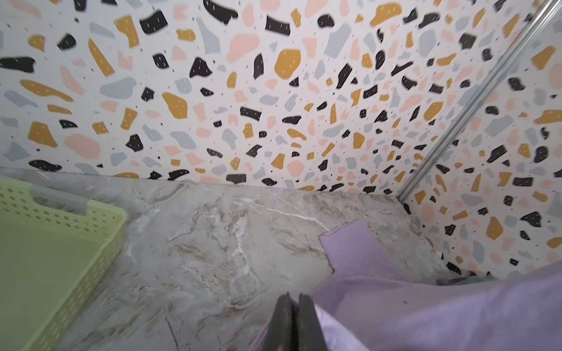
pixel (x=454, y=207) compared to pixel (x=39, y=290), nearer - pixel (x=39, y=290)
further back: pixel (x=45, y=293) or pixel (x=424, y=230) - pixel (x=424, y=230)
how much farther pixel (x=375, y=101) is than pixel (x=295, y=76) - 9.8 cm
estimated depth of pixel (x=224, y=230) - 55.6 cm
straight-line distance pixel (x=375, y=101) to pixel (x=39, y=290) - 75.5 cm
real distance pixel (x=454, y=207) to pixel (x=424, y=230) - 13.5 cm
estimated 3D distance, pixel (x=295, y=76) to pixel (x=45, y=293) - 55.7 cm
